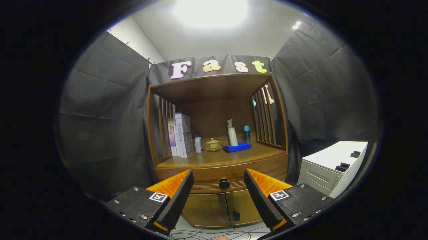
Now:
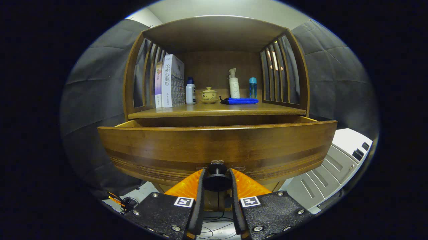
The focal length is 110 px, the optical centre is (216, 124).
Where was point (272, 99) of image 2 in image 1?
[263, 140]
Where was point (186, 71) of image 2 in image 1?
[191, 123]
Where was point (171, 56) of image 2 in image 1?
[180, 115]
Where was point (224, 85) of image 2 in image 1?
[224, 132]
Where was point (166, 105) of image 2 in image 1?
[182, 156]
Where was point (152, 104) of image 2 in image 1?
[169, 154]
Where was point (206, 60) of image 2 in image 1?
[206, 110]
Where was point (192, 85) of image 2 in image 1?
[199, 138]
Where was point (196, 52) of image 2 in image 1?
[197, 103]
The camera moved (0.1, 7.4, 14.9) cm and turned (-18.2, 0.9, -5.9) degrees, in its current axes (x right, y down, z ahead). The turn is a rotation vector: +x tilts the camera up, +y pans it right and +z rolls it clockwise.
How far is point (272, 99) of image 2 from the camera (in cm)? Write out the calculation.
In image 1: (263, 140)
Lens distortion: too large to triangulate
Depth by eye ≈ 45.1 cm
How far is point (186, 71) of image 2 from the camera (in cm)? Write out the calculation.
In image 1: (191, 123)
Lens distortion: too large to triangulate
Depth by eye ≈ 51.5 cm
